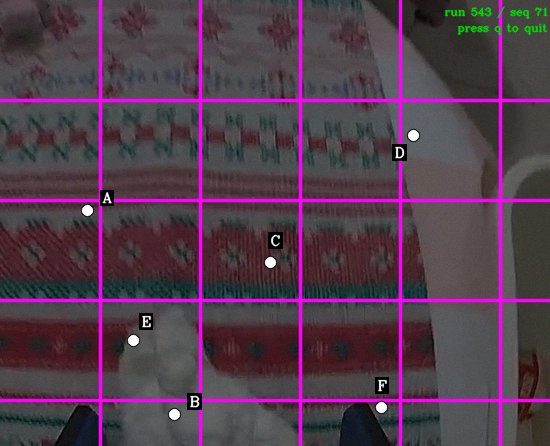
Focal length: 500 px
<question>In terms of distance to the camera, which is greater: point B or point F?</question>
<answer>Point F</answer>
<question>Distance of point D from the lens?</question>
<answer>17.9 centimeters</answer>
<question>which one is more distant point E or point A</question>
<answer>Point A</answer>
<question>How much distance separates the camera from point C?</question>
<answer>14.5 centimeters</answer>
